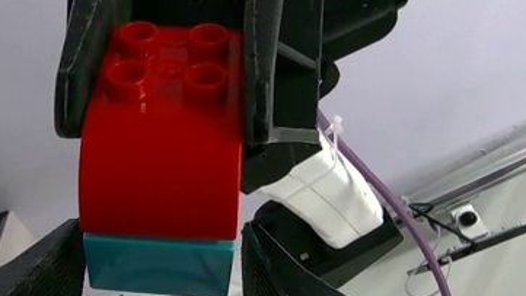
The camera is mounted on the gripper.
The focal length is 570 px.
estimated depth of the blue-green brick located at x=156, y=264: 4.7 inches
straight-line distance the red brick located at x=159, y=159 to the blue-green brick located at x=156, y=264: 1.0 inches
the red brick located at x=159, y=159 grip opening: 1.2 inches
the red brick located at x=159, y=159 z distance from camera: 4.3 inches
